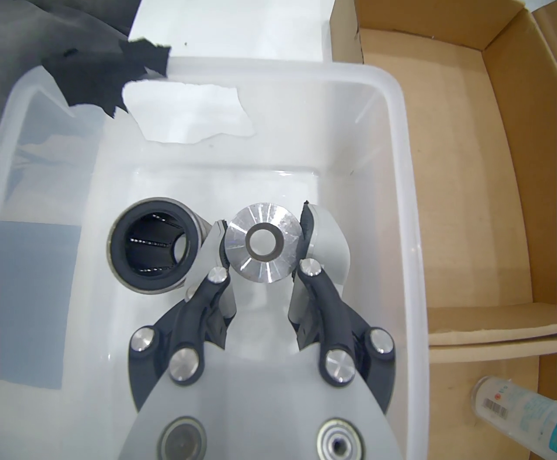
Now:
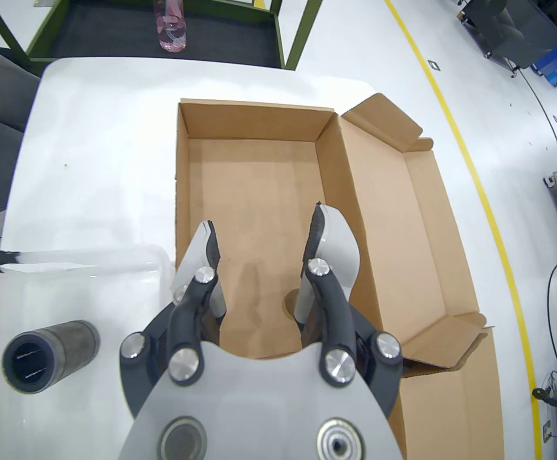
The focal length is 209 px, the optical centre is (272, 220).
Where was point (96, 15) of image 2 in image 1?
out of view
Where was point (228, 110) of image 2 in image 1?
out of view
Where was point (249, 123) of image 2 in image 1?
[419, 5]
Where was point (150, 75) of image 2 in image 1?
out of view
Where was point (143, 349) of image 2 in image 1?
on the gripper
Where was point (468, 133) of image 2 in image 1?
out of view
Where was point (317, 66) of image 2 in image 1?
hidden
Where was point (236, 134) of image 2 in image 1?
[394, 23]
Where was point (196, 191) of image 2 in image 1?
hidden
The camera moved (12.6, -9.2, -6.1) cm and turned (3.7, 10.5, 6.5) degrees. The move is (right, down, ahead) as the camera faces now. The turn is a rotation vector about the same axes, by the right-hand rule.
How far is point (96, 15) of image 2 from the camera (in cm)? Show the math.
In image 1: out of view, so can't triangulate
Estimated depth ≈ 55.3 cm
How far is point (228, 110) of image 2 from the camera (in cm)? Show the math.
In image 1: out of view, so can't triangulate
Estimated depth ≈ 26.9 cm
